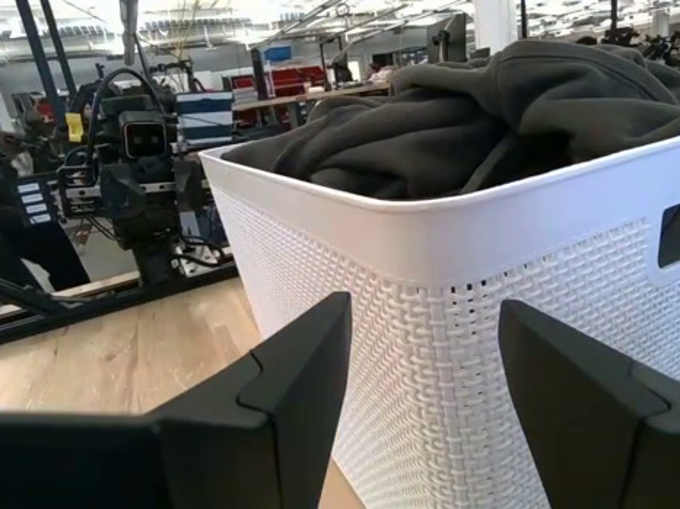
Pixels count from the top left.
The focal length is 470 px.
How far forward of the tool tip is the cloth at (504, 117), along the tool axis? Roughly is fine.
Roughly 0.18 m.

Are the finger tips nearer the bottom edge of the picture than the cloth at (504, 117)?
Yes.

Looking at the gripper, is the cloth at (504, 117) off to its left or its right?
For the cloth at (504, 117), it's right.

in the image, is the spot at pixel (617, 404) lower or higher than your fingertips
In the image, the spot at pixel (617, 404) appears lower than the fingertips.

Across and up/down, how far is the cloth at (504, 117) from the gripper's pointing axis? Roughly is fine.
Move the gripper 0.06 m to the right and 0.03 m up.

